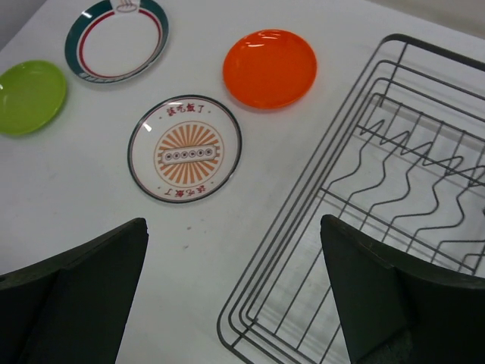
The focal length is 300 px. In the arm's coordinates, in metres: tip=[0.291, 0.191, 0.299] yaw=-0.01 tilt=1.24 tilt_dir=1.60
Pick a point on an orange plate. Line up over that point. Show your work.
Orange plate: at (270, 66)
Where the gripper would land: (263, 270)
Error right in the picture ≈ 0.022 m
Error up in the picture ≈ 0.322 m
Picture right, in the arm's axes = (cos(yaw), sin(yaw)) = (cos(-0.01), sin(-0.01)) = (1.000, -0.010)
Picture up, in the arm's axes = (-sin(yaw), cos(yaw)) = (0.010, 1.000)
Move = error right · picture right + error up · picture up = 0.022 · (1.000, -0.010) + 0.322 · (0.010, 1.000) = (0.025, 0.322) m
Target = tip + move = (0.291, 0.191) + (0.025, 0.322) = (0.316, 0.513) m
Distance to move = √(0.025² + 0.322²) = 0.323 m
Lined up before the move (within 0.02 m)? 0.323 ≥ 0.02, so no
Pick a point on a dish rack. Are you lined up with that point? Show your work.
Dish rack: at (396, 164)
Where the gripper would land: (263, 270)
Error right in the picture ≈ 0.195 m
Error up in the picture ≈ 0.140 m
Picture right, in the arm's axes = (cos(yaw), sin(yaw)) = (cos(-0.01), sin(-0.01)) = (1.000, -0.010)
Picture up, in the arm's axes = (-sin(yaw), cos(yaw)) = (0.010, 1.000)
Move = error right · picture right + error up · picture up = 0.195 · (1.000, -0.010) + 0.140 · (0.010, 1.000) = (0.196, 0.138) m
Target = tip + move = (0.291, 0.191) + (0.196, 0.138) = (0.487, 0.329) m
Distance to move = √(0.196² + 0.138²) = 0.240 m
Lined up (within 0.02 m)? 0.240 ≥ 0.02, so no
